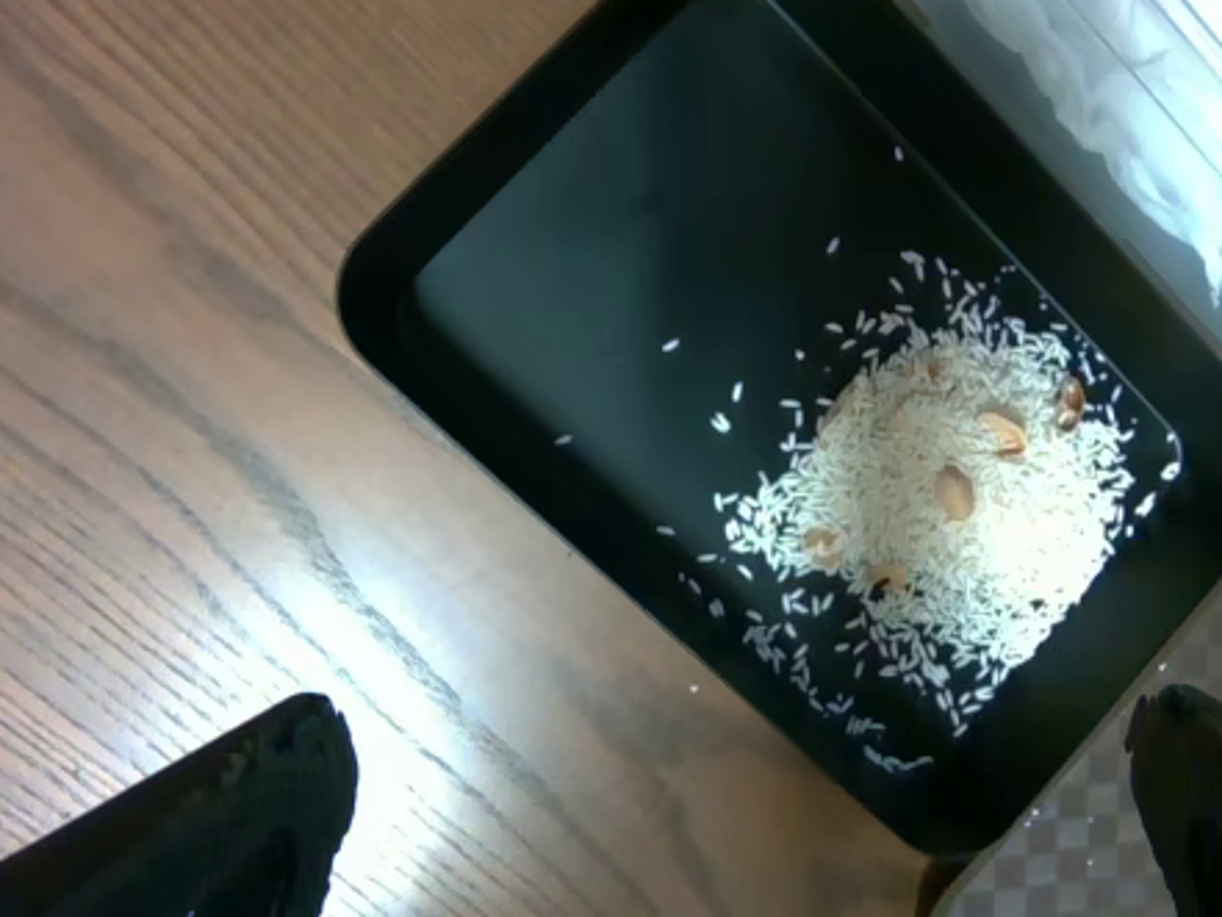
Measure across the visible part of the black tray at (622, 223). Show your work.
Real size: about 28.0 cm
Opposite edges: (525, 80), (1152, 650)
Size in the image = sqrt((1152 - 525)^2 + (650 - 80)^2) = 847 px
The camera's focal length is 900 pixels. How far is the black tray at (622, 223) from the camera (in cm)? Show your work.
Distance from the camera = focal length * real size / size in the image = 900 * 28.0 / 847 = 29.8 cm
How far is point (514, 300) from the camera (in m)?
0.295
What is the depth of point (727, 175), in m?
0.306
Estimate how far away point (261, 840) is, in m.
0.079
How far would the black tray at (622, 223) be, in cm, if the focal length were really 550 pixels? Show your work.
Distance from the camera = focal length * real size / size in the image = 550 * 28.0 / 847 = 18.2 cm
